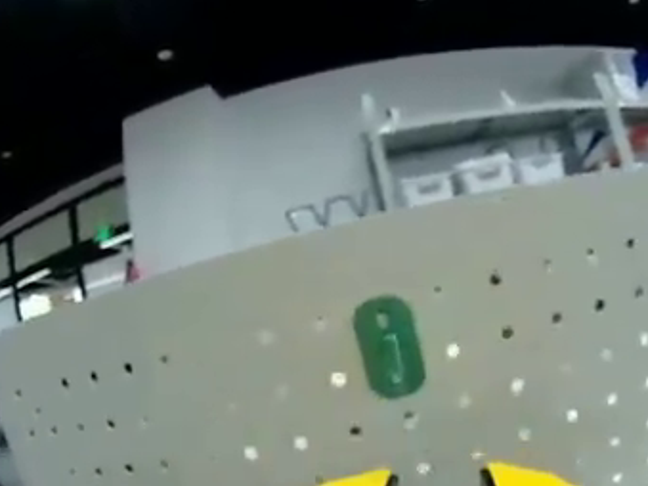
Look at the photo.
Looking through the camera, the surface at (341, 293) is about 17.2 cm away.
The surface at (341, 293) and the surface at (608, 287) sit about 12.8 cm from each other.
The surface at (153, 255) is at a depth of 267.7 cm.
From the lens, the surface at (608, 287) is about 15.9 cm away.
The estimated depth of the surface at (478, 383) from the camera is 16.3 cm.
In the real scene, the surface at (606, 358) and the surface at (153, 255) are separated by 285.4 cm, point to point.
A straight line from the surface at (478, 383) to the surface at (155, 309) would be 15.3 cm long.
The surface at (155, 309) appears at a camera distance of 18.1 cm.
